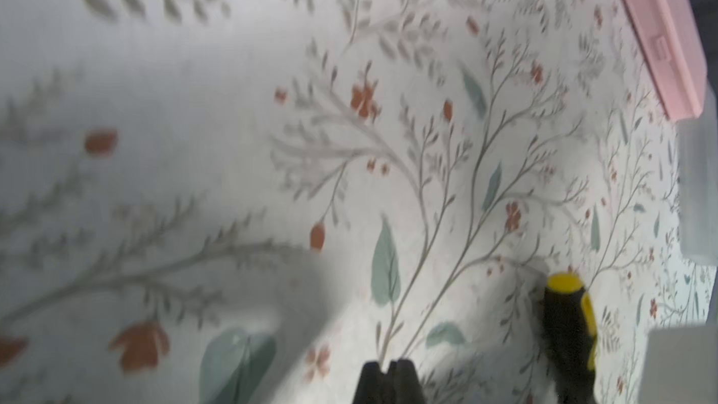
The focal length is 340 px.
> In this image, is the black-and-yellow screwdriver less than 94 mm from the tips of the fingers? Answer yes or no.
No.
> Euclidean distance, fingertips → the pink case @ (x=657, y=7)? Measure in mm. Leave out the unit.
387
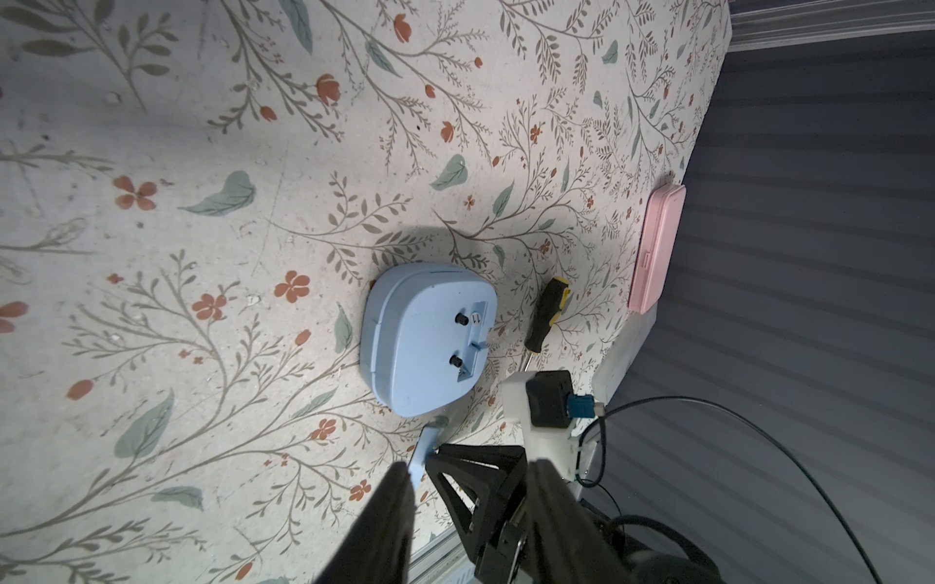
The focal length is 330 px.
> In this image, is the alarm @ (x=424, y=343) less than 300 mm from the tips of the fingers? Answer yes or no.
Yes.
